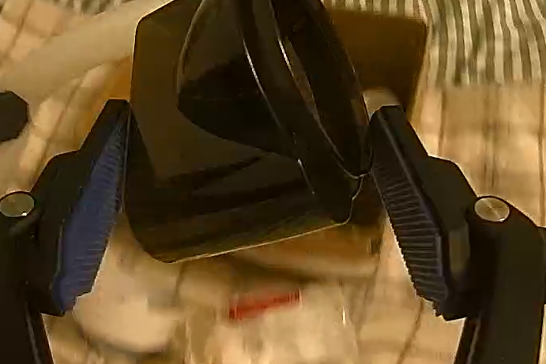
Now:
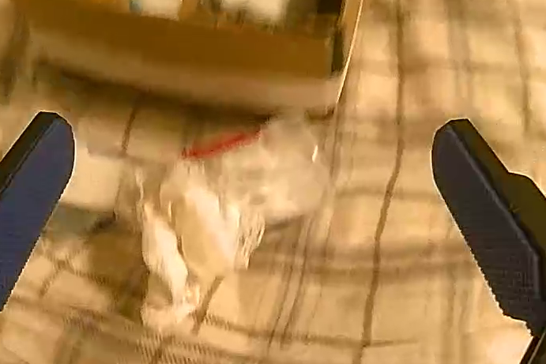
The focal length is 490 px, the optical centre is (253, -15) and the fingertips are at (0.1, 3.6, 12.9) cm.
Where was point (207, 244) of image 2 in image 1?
out of view
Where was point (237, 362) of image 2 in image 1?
out of view
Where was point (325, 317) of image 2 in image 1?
out of view
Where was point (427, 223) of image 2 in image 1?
out of view
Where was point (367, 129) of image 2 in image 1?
[393, 293]
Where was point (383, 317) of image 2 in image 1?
out of view
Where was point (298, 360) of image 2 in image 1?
out of view
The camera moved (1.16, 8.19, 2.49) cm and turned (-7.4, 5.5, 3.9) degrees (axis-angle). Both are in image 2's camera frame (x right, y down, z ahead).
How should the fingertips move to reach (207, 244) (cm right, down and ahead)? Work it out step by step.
Same point in image 1: out of view, so can't triangulate
Depth ≈ 22.7 cm
Right of the camera ≈ -2.4 cm
Down from the camera ≈ 13.4 cm
From the fingertips = (right, down, depth) - fingertips = (-2.4, 13.4, 22.7) - (0.1, 3.6, 12.9) = (-2.5, 9.8, 9.8) cm
Between the fingers? no
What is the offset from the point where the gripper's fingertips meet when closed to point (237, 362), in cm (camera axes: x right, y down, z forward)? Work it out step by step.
Same point in image 1: out of view, so can't triangulate
Depth ≈ 18.4 cm
Right of the camera ≈ -0.8 cm
Down from the camera ≈ 18.2 cm
From the fingertips = (right, down, depth) - fingertips = (-0.8, 18.2, 18.4) - (0.1, 3.6, 12.9) = (-0.9, 14.6, 5.5) cm
Between the fingers? no
